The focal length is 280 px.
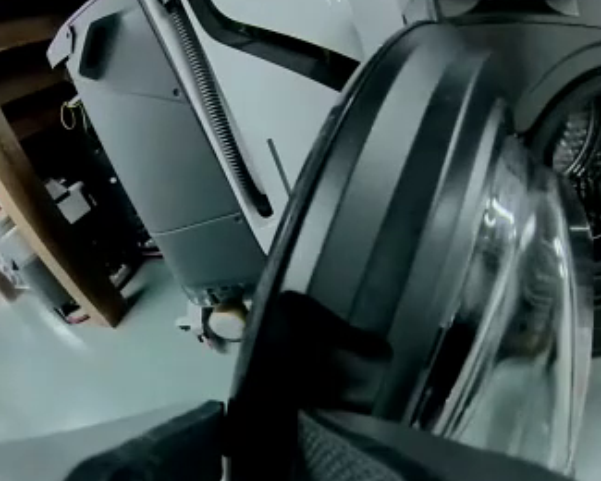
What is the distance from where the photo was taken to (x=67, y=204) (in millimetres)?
1137

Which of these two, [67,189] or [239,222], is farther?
[67,189]

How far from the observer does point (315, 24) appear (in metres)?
0.465

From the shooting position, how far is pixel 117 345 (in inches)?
40.10

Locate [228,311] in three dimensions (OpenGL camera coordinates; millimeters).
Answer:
(-226, -225, -842)

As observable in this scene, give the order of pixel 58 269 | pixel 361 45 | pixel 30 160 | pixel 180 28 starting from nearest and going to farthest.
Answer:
pixel 180 28, pixel 361 45, pixel 58 269, pixel 30 160

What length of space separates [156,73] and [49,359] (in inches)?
59.74

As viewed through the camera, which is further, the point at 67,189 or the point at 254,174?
the point at 67,189

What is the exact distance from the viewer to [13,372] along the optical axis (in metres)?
1.018

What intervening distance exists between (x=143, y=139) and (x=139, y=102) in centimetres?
8.2

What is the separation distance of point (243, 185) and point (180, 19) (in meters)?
0.353

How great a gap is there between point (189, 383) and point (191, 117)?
787 millimetres

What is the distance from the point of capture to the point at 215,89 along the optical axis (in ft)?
1.620

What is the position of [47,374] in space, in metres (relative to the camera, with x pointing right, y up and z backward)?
(-1.245, -0.647, -0.955)

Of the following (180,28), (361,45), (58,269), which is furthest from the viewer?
(58,269)

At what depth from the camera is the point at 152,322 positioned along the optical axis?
1.077 m

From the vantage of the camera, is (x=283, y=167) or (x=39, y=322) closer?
(x=283, y=167)

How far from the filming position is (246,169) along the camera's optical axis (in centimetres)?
57.3

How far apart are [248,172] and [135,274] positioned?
4.230 ft

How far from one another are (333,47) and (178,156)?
0.386 metres

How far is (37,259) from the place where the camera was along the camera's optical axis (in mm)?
990

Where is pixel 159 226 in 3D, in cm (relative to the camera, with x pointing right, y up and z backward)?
(-36.7, 4.2, -67.9)

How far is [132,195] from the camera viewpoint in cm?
63.8
